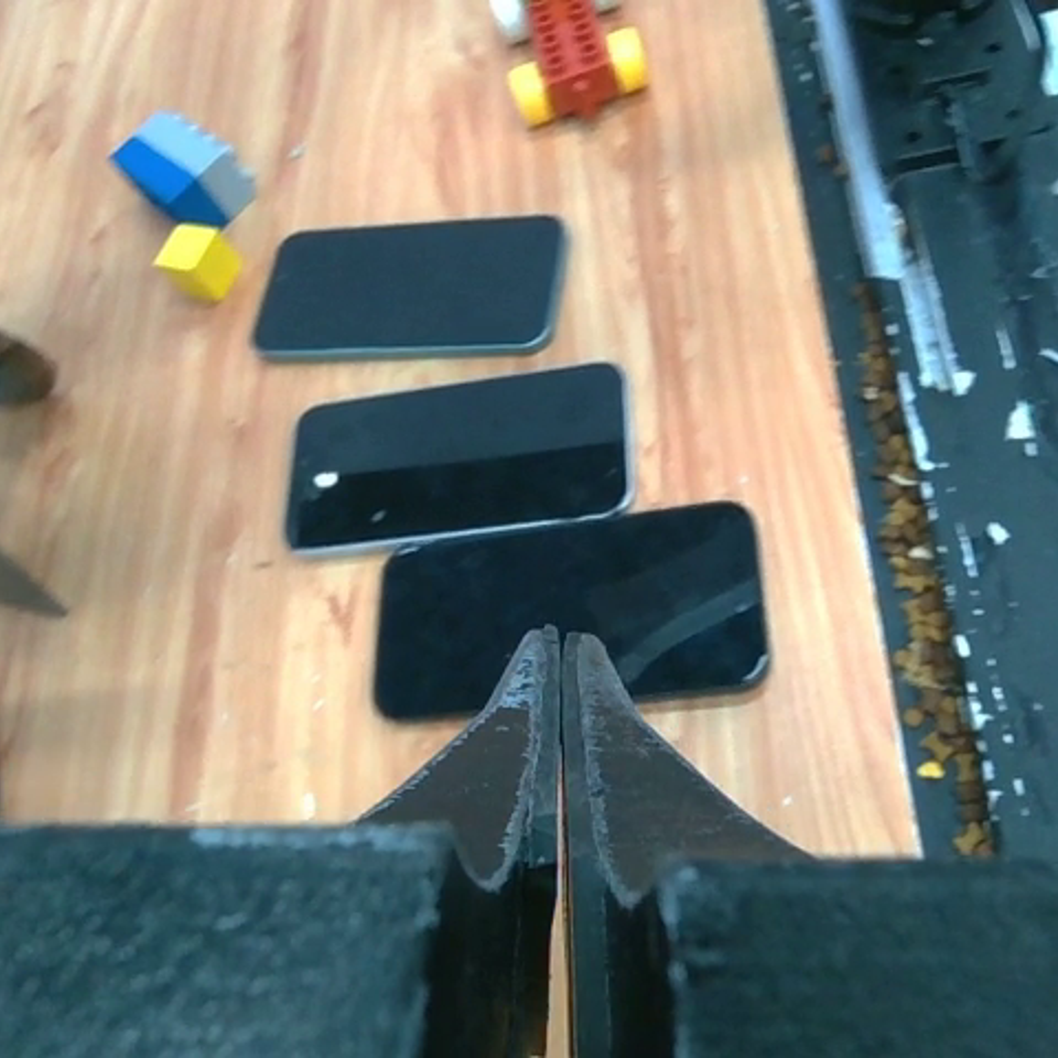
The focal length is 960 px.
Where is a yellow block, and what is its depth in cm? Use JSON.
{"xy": [201, 263], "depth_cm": 45.6}
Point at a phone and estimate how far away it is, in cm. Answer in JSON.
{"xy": [474, 457], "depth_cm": 38.5}
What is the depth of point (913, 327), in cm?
37.0
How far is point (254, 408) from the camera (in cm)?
43.8
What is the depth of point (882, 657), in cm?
32.0
